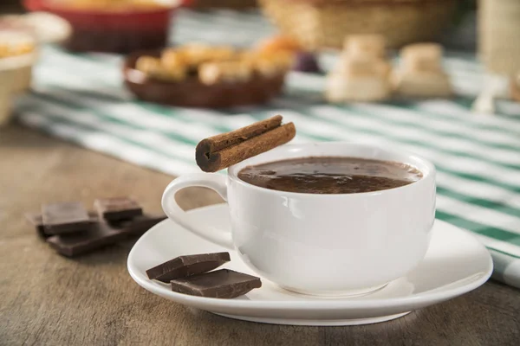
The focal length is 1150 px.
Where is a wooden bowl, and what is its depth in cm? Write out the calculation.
Position in the image: (198, 88)
Opposite edges: (125, 81), (276, 95)
Size in the image = sqrt((276 - 125)^2 + (95 - 81)^2) = 152 px
Physical size ≈ 12.0 cm
Distance from the camera = focal length * physical size / size in the image = 1150 * 12.0 / 152 = 90.8 cm
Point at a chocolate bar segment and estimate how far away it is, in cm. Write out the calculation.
Position in the image: (100, 235)
Opposite edges: (53, 247), (165, 217)
Size in the image = sqrt((165 - 53)^2 + (247 - 217)^2) = 116 px
Physical size ≈ 6.0 cm
Distance from the camera = focal length * physical size / size in the image = 1150 * 6.0 / 116 = 59.5 cm
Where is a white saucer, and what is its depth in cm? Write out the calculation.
Position in the image: (289, 308)
Opposite edges: (130, 272), (484, 282)
Size in the image = sqrt((484 - 130)^2 + (282 - 272)^2) = 354 px
Physical size ≈ 15.5 cm
Distance from the camera = focal length * physical size / size in the image = 1150 * 15.5 / 354 = 50.4 cm
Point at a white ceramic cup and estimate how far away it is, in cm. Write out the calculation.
Position in the image: (321, 225)
Opposite edges: (165, 212), (430, 230)
Size in the image = sqrt((430 - 165)^2 + (230 - 212)^2) = 266 px
Physical size ≈ 11.3 cm
Distance from the camera = focal length * physical size / size in the image = 1150 * 11.3 / 266 = 48.9 cm
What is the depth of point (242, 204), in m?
0.50
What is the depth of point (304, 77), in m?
1.05
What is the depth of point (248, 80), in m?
0.91
